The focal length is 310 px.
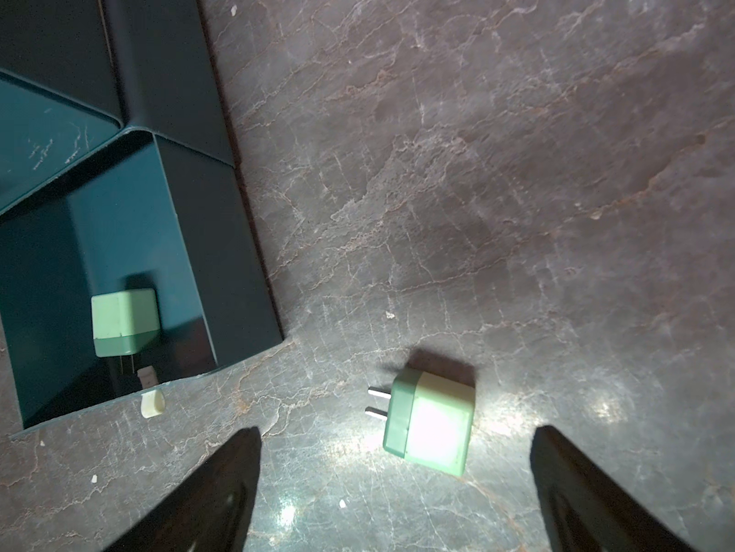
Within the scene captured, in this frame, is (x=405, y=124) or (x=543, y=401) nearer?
(x=543, y=401)

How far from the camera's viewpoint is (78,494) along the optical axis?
1.042 ft

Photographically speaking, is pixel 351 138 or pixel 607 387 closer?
pixel 607 387

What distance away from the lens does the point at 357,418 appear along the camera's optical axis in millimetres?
210

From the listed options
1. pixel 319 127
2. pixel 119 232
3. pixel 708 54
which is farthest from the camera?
pixel 119 232

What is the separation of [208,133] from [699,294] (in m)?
0.300

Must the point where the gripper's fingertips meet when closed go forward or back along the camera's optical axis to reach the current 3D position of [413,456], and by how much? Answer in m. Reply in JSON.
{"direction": "forward", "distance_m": 0.073}

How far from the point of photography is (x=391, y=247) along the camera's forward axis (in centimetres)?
19.9

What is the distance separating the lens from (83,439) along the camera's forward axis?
0.314 m

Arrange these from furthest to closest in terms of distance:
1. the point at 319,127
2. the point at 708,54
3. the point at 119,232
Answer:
the point at 119,232 → the point at 319,127 → the point at 708,54

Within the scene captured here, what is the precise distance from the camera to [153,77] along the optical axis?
189 millimetres

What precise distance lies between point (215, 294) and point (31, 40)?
0.403 ft

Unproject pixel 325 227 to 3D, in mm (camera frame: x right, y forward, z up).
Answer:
(-28, 217, 32)

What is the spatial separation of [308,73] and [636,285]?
238 mm

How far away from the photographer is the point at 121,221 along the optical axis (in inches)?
11.16

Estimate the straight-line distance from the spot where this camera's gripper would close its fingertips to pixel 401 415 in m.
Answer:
0.079

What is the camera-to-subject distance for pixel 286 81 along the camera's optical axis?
227 mm

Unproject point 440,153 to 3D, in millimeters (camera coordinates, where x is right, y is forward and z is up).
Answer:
(46, 187, 70)

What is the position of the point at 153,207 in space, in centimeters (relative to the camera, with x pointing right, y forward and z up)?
(-17.7, 27.1, 5.3)

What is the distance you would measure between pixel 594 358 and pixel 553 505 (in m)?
0.107

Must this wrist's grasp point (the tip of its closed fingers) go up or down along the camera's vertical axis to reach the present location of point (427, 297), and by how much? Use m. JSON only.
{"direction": "up", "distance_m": 0.037}

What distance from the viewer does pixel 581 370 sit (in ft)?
0.525

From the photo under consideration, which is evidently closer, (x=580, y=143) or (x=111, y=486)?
(x=580, y=143)

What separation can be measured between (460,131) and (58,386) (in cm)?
34.4

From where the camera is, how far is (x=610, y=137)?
15.3cm

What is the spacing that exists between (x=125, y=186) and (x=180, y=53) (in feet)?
0.408

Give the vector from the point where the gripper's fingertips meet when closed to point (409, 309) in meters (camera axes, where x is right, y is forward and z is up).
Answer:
(0.019, 0.100, 0.030)
